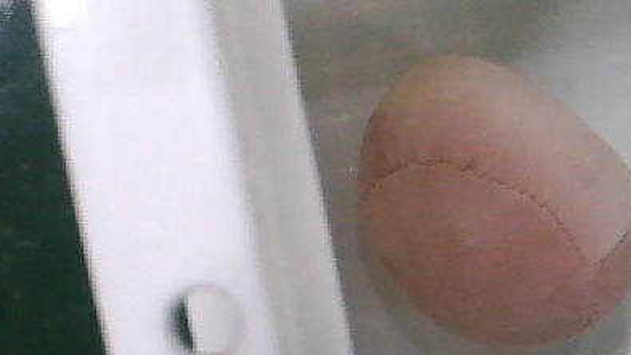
What depth would a depth sensor at the camera report for the box @ column 190, row 206, in cm? -> 6.8 cm.
need width of the pinkish-brown ball @ column 501, row 206
Use cm. -> 8.6 cm.
Can you estimate how far the box @ column 190, row 206 is from the pinkish-brown ball @ column 501, row 206, in cm? -> 14.8 cm.
What is the depth value of the pinkish-brown ball @ column 501, row 206, in cm? -> 20.4 cm.
